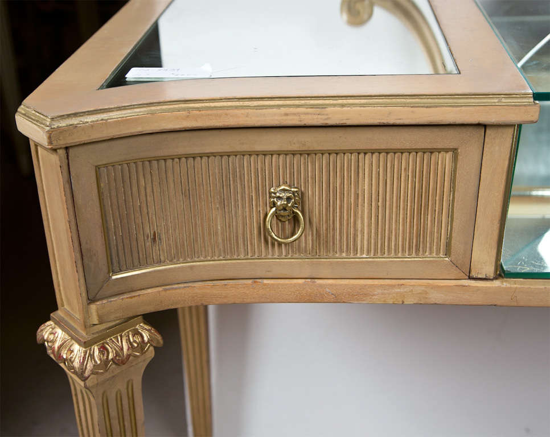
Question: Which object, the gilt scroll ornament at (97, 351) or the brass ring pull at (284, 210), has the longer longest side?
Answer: When the gilt scroll ornament at (97, 351) is compared to the brass ring pull at (284, 210), the one with the greater longest dimension is the gilt scroll ornament.

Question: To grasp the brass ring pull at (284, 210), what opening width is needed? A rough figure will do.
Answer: Edge to edge, the brass ring pull at (284, 210) spans 1 inch.

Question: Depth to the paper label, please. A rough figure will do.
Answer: The z-distance from the camera to the paper label is 33 inches.

